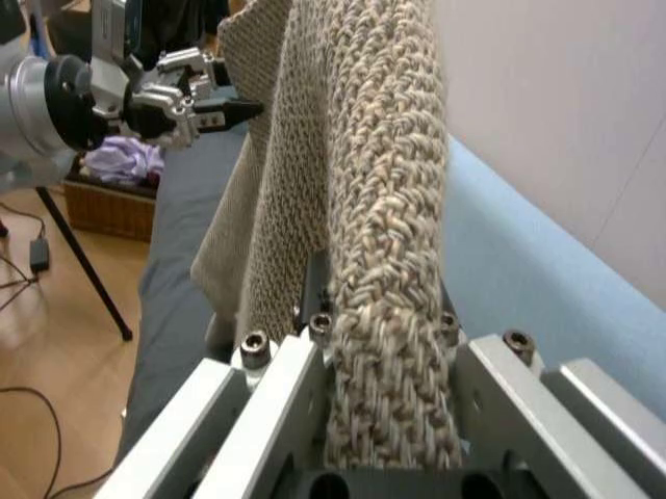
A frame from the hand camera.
Distance of pixel (66,274) from the lens in mm? 1271 millimetres
Between pixel (43,283) and pixel (560,68), which is at greater depth? pixel (43,283)
Which is the more faraway one, pixel (630,145) or pixel (563,113)? pixel (563,113)
What's the camera depth reading for pixel (630,243) in mm? 525 millimetres
From this vantage point, how far off is pixel (645,53) in mm? 504 millimetres
